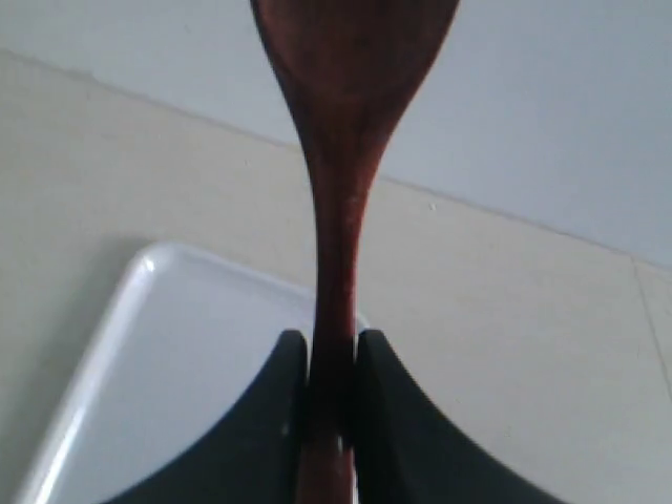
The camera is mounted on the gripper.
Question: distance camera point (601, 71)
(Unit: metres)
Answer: 0.391 metres from the camera.

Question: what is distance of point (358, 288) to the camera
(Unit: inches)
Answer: About 17.8 inches.

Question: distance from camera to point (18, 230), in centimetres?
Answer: I'd estimate 38.0 centimetres.

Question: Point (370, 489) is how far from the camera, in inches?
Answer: Somewhere near 3.6 inches.

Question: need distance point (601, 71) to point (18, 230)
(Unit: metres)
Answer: Around 0.446 metres.

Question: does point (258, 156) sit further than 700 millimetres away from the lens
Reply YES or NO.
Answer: NO

